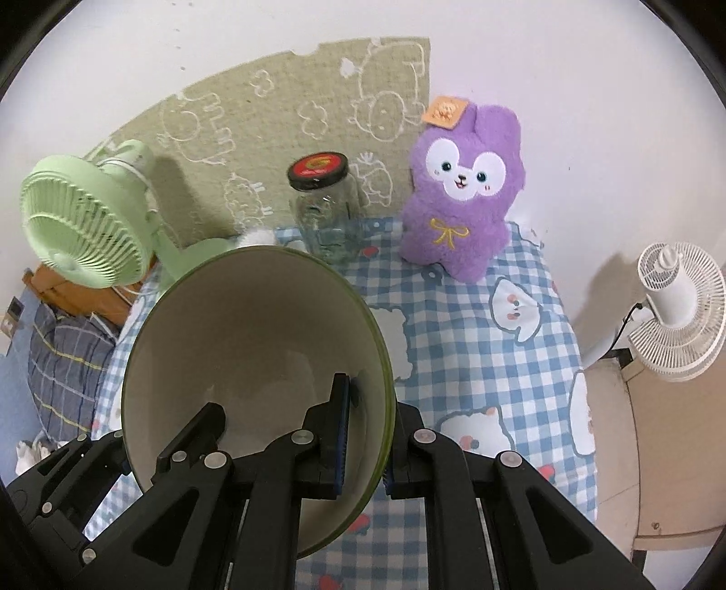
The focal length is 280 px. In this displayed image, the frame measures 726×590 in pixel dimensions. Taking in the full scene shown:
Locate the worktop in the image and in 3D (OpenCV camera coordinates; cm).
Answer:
[476,346], at (12.8, 3.8, 29.0)

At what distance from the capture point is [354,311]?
3.97 inches

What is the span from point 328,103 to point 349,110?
28mm

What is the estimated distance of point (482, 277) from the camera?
1.114 feet

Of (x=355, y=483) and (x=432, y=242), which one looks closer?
(x=355, y=483)

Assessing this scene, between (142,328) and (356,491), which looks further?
(142,328)

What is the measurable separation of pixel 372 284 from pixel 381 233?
99mm

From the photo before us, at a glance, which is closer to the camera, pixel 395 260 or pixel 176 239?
pixel 395 260

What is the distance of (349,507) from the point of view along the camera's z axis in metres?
0.071

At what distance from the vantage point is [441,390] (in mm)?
271

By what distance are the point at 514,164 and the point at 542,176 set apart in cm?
14.1

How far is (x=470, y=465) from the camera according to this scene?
6.9 cm

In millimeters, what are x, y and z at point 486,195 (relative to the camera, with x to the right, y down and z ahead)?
(136, -126, 263)

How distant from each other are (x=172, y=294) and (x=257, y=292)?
0.045 m

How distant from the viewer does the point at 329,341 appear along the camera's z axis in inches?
5.11

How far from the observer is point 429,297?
0.335m

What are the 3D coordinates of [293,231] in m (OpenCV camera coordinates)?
(-0.110, -0.130, 0.434)

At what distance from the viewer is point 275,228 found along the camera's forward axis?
45.0 cm
